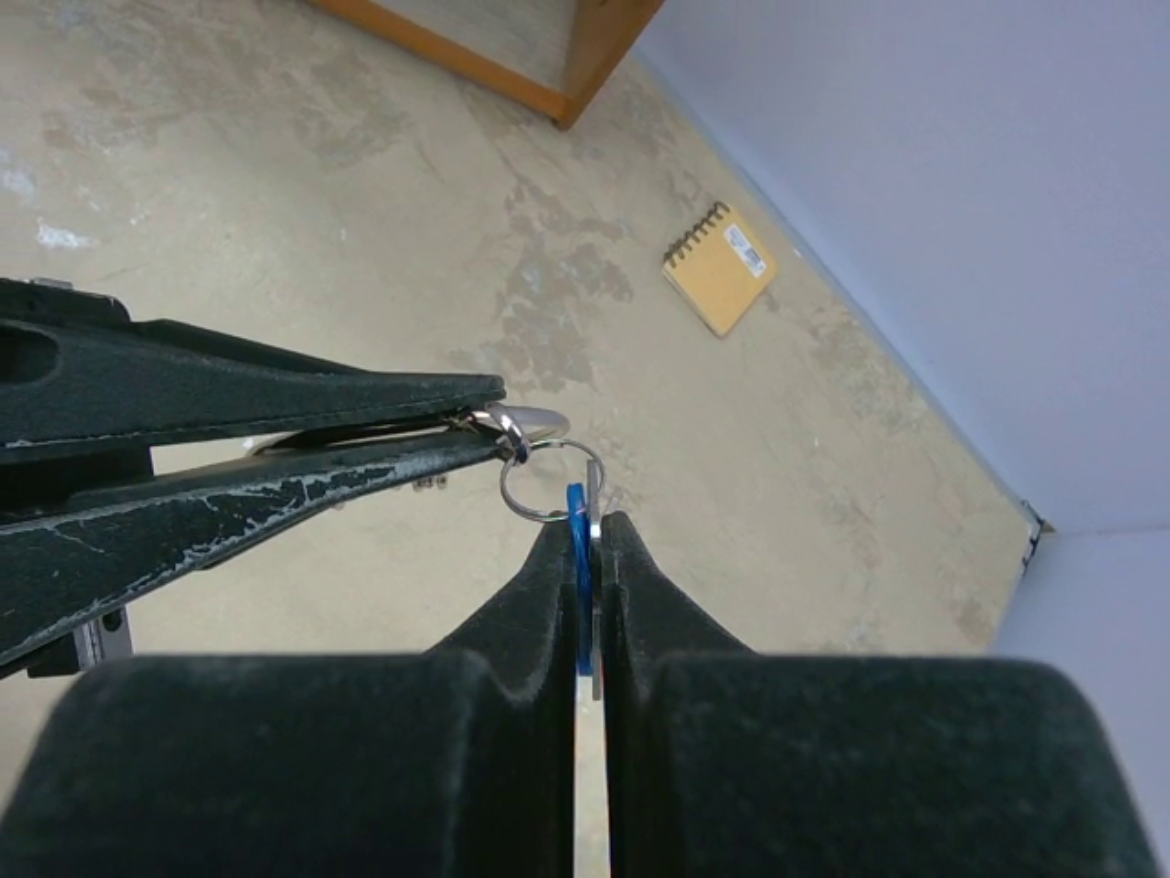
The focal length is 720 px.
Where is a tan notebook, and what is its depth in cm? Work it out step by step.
Location: (721, 266)
Endpoints: (687, 232), (752, 300)
Span in the image = sqrt((752 - 687)**2 + (300 - 232)**2) = 94 px
Physical span ~ 8.3 cm
Depth = focal length * physical span / span in the image = 720 * 8.3 / 94 = 63.6 cm
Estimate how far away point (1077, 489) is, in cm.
75.2
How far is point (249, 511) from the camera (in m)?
0.11
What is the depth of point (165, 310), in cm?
43.3
